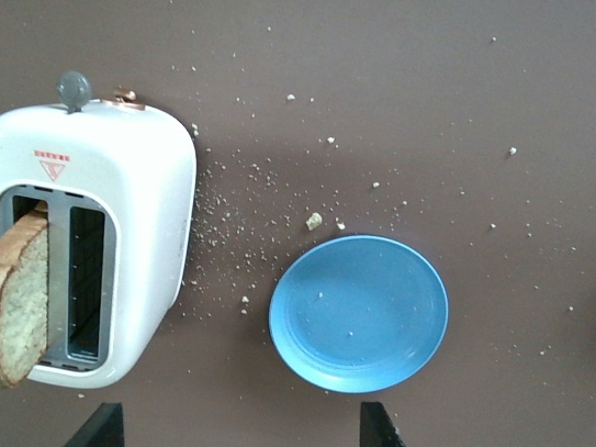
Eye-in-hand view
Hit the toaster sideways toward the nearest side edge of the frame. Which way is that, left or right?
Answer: Left.
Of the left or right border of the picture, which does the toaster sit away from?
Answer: Right.
